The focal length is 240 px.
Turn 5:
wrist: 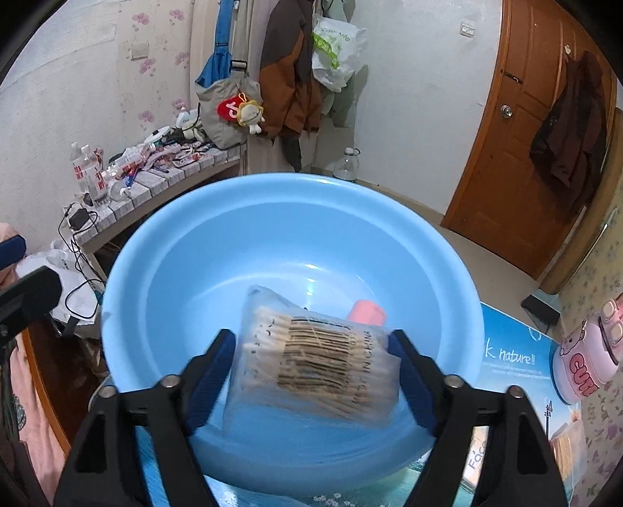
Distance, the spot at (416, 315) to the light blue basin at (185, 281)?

0.200 m

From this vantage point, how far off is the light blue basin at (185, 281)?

0.193 m

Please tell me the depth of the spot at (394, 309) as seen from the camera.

0.206 m

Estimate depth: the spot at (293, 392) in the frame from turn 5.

0.085 m

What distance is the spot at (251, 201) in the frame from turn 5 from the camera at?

0.236 m

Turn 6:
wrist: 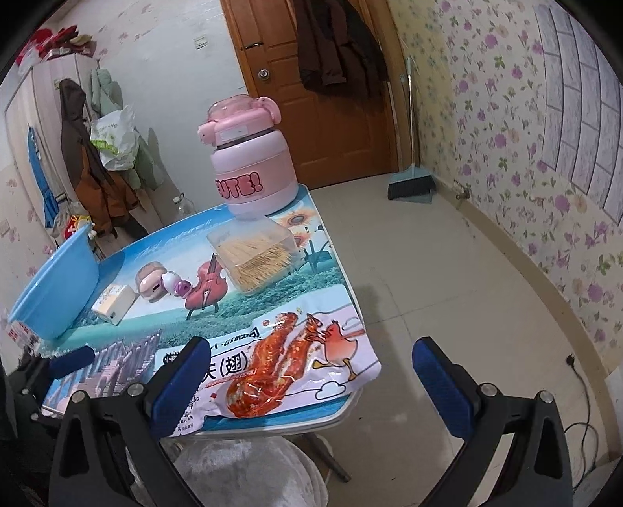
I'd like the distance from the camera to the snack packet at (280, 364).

0.125 m

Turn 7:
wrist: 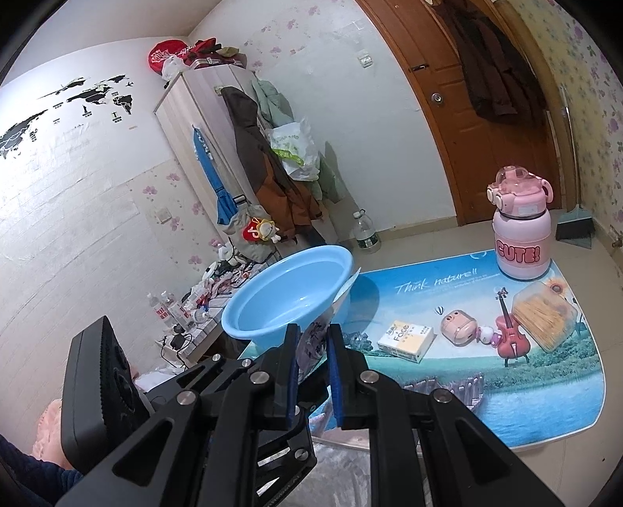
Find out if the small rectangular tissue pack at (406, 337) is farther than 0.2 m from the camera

Yes

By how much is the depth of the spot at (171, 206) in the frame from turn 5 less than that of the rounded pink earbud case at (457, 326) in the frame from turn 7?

0.067 m

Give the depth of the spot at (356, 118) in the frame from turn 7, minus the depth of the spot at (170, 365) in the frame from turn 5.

1.345 m

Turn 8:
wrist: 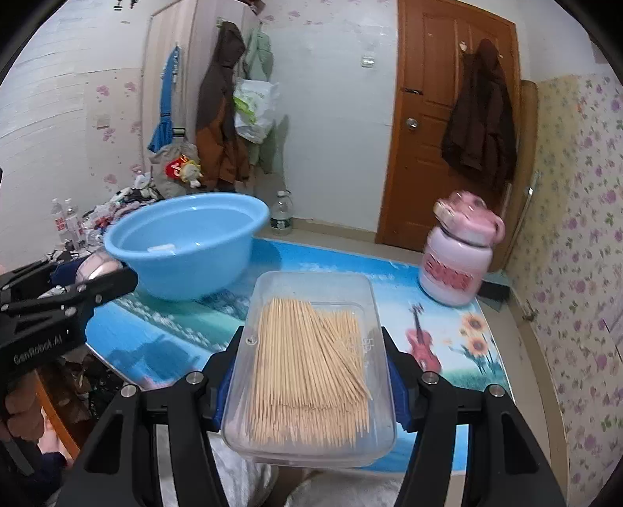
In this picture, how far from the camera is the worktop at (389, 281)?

0.380 m

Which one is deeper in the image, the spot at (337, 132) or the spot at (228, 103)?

The spot at (337, 132)

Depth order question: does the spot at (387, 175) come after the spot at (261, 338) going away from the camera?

Yes

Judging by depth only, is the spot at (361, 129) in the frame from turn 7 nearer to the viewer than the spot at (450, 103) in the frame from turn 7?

No

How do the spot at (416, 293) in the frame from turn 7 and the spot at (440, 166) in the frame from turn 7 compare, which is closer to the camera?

The spot at (416, 293) in the frame from turn 7

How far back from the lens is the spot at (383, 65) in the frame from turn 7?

1.169 m

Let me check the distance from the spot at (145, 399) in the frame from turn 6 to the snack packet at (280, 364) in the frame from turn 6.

0.082 m

